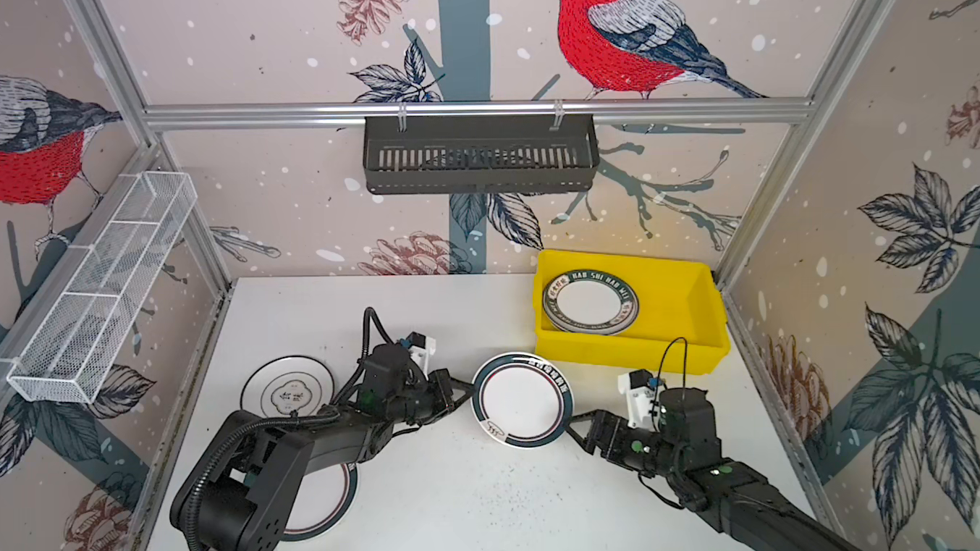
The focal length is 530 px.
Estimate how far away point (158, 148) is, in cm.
100.0
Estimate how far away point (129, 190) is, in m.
0.89
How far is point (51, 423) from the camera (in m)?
0.76
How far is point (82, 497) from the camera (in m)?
0.82
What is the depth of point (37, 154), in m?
0.75
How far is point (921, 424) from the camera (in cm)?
74.2
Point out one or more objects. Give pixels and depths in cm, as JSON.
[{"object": "black hanging wire basket", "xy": [421, 156], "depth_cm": 110.4}, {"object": "white wire mesh shelf", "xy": [66, 358], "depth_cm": 71.2}]
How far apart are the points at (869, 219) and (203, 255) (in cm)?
128.1
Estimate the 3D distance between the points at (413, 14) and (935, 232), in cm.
83.4
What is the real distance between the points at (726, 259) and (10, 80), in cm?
136.4
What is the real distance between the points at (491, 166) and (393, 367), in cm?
53.5
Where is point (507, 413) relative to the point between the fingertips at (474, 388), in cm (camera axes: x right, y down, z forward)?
5.8, 4.4, 0.0
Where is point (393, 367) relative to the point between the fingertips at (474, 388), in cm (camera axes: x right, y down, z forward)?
-12.5, -5.0, -16.4
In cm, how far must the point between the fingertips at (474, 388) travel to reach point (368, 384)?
22.7
